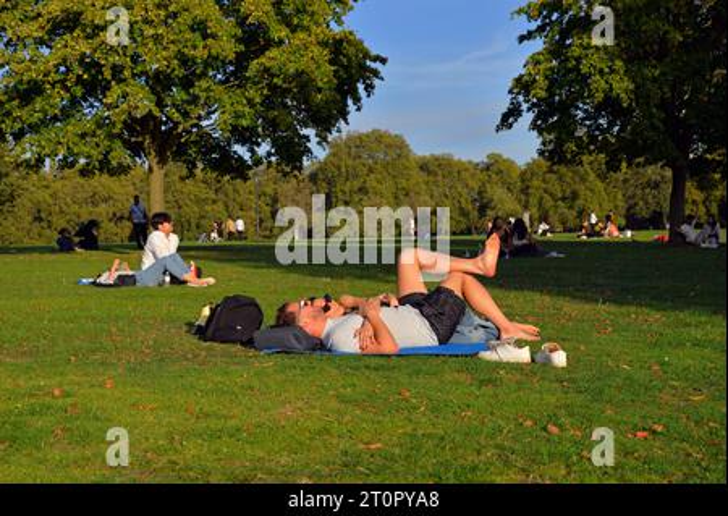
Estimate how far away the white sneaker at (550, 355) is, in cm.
907.8
